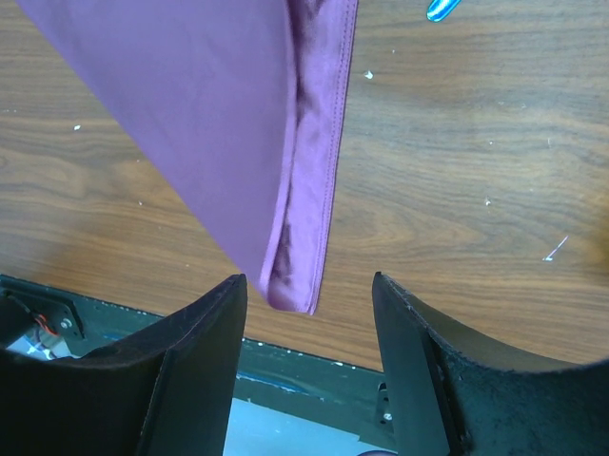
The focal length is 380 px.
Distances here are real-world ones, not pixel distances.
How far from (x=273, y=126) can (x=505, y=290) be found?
0.225 meters

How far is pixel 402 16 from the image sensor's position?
0.226 meters

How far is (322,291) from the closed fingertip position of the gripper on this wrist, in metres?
0.211

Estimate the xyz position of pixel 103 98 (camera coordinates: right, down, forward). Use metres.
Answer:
(-0.182, -0.118, 0.323)

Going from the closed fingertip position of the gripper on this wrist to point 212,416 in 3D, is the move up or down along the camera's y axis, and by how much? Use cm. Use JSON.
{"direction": "down", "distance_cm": 3.0}

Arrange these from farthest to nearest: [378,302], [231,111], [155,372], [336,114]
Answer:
1. [231,111]
2. [336,114]
3. [378,302]
4. [155,372]

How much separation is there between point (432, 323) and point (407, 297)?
0.070ft

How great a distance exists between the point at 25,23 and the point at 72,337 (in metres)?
0.407

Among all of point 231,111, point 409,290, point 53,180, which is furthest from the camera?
point 53,180

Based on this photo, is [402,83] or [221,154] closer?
[402,83]

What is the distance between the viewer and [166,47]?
0.282 metres

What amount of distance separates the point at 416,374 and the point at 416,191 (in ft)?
0.688

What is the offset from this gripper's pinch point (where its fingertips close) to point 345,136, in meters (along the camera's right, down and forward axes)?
(0.026, -0.090, 0.125)

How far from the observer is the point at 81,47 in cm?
30.4

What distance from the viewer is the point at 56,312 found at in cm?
50.7

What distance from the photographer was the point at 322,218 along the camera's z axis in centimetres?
31.5

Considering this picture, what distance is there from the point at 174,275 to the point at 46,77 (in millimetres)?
221

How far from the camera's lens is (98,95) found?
1.058 feet

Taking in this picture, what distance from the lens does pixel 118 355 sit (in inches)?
2.62

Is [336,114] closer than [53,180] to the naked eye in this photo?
Yes

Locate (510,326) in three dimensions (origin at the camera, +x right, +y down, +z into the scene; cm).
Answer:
(16.7, 7.8, 31.3)

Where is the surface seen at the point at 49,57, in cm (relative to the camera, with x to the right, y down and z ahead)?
(-22.7, -15.3, 31.9)

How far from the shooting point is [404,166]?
27.2 cm

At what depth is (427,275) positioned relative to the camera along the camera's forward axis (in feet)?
1.027

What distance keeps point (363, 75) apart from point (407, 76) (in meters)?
0.029

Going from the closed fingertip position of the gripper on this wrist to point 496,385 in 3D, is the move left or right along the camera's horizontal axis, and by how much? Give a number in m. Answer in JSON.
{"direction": "right", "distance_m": 0.026}
